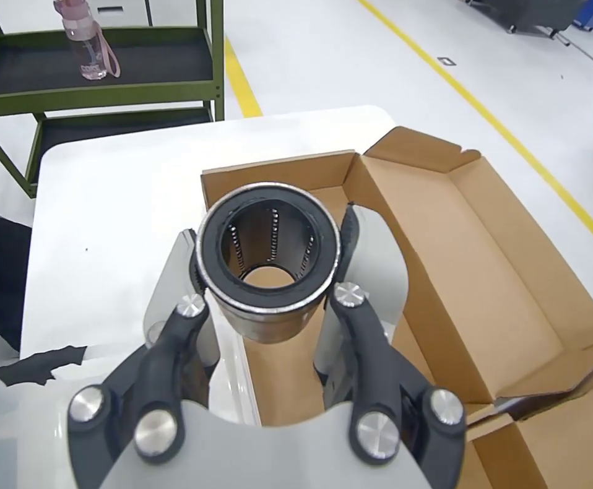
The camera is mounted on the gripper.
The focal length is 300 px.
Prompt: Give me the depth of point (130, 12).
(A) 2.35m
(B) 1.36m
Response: B

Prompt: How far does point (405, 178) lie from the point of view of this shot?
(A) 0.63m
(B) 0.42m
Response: B

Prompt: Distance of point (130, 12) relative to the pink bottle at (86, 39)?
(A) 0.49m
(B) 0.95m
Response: B

